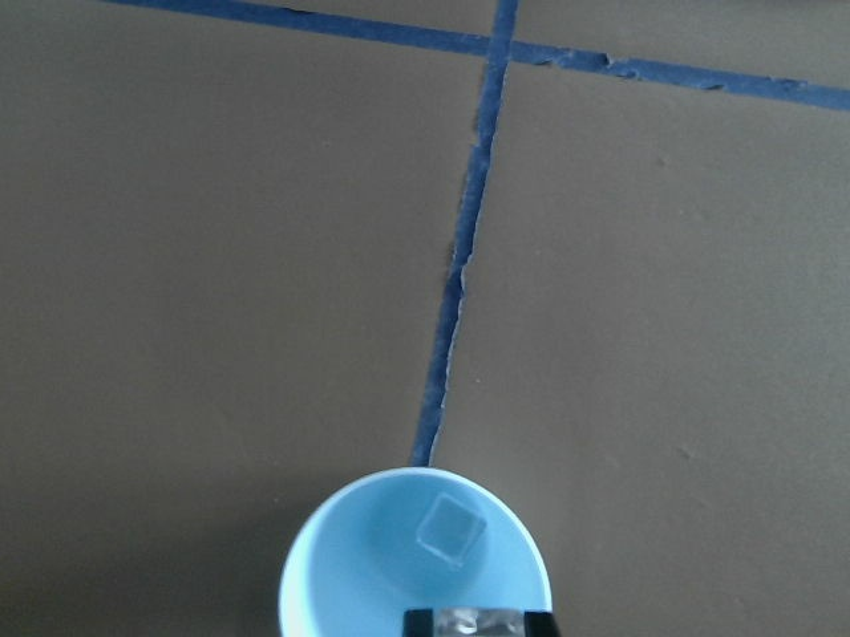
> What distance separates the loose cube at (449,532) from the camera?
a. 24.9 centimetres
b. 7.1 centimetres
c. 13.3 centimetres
a. 24.9 centimetres
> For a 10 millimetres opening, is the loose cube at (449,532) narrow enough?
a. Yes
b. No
b. No
